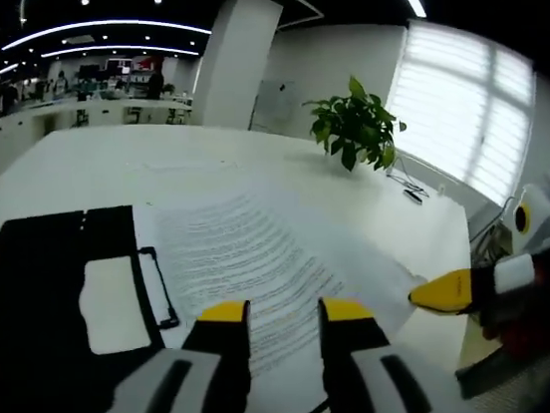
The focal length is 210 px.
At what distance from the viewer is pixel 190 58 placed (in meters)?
5.19

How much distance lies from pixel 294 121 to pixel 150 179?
301.2 cm

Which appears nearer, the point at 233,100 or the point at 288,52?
the point at 233,100

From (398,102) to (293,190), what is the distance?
230.2 centimetres

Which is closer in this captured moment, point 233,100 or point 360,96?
point 360,96

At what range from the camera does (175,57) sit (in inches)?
192.40

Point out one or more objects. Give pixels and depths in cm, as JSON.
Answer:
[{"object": "potted plant", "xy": [354, 129], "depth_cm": 67.6}, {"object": "white pillar", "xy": [236, 60], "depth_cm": 224.0}]

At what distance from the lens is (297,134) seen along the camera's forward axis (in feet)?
9.92

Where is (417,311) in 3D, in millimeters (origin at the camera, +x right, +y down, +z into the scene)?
(185, 139, 201)

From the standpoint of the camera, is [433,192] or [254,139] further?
[433,192]

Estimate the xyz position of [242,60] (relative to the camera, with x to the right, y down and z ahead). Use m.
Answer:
(-0.455, -1.946, 2.292)

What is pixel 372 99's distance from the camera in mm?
743

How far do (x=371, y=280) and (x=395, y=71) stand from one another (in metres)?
2.65

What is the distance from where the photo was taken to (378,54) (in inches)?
75.11

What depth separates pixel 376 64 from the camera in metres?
1.97

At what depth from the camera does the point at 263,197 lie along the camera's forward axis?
1.300 ft

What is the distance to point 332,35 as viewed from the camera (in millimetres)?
2341

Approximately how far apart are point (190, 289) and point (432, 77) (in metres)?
2.70
